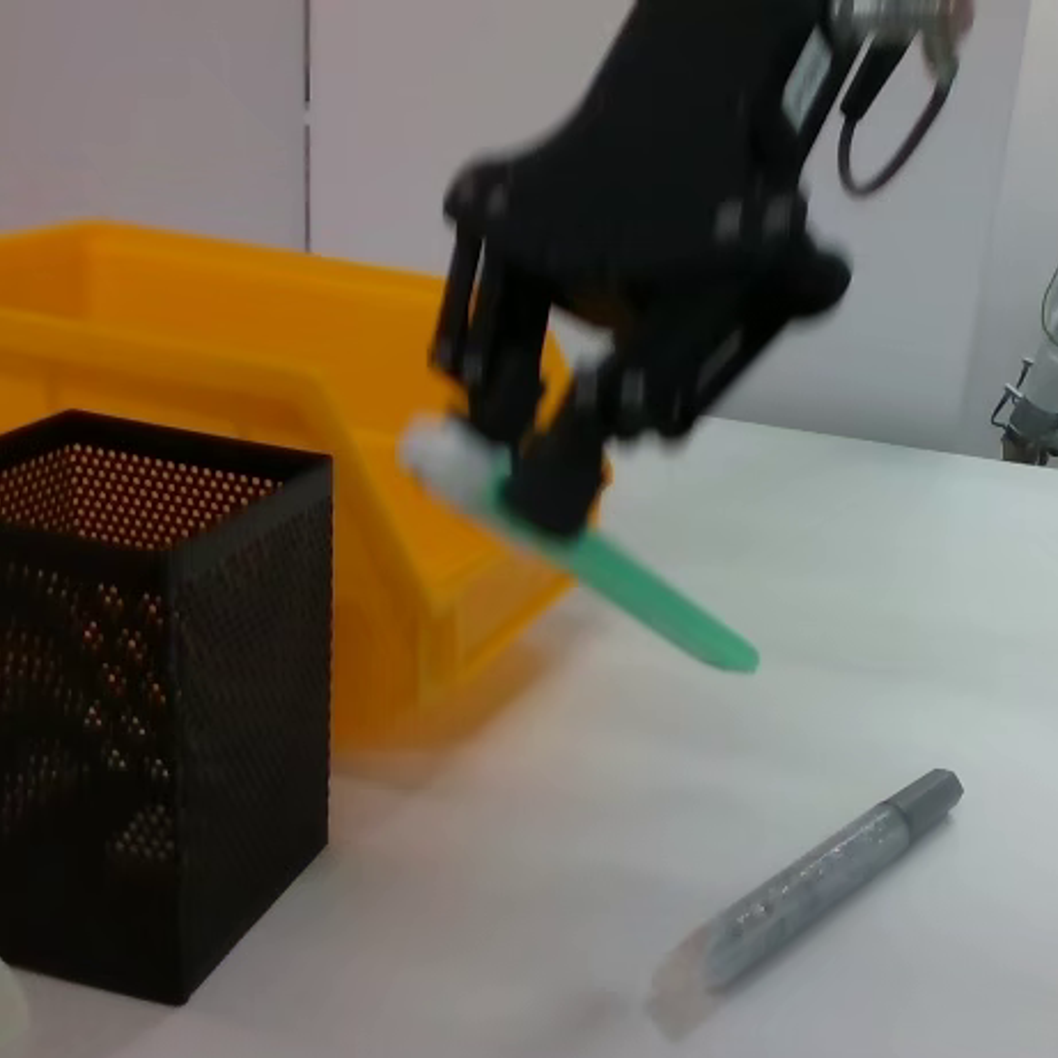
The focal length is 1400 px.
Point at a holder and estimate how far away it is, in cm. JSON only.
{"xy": [154, 687], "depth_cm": 28.4}
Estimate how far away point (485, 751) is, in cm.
42.9
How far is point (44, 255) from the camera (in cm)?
50.7
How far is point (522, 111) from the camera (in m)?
0.802
